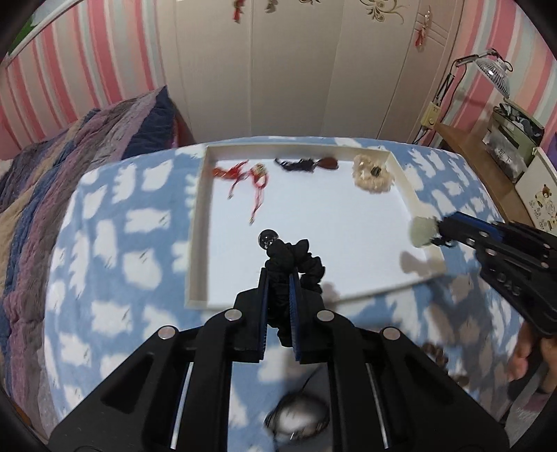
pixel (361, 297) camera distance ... 0.239m.
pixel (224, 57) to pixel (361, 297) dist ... 1.000m.
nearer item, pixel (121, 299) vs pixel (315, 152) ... Pixel (121, 299).
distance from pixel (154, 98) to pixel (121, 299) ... 1.129m.
